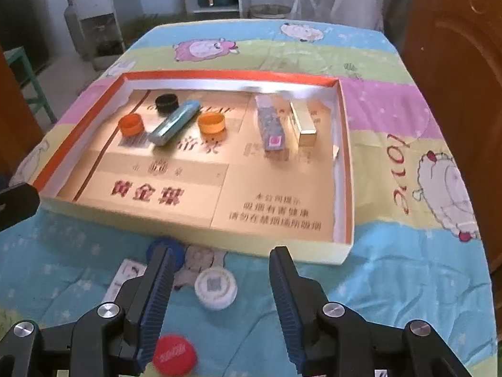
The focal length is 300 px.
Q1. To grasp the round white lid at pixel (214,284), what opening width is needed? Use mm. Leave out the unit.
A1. 30

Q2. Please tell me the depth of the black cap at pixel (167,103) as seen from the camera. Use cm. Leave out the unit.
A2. 35.6

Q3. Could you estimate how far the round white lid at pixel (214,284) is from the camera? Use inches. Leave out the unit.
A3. 7.9

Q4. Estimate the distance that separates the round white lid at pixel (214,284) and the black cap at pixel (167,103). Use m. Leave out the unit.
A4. 0.239

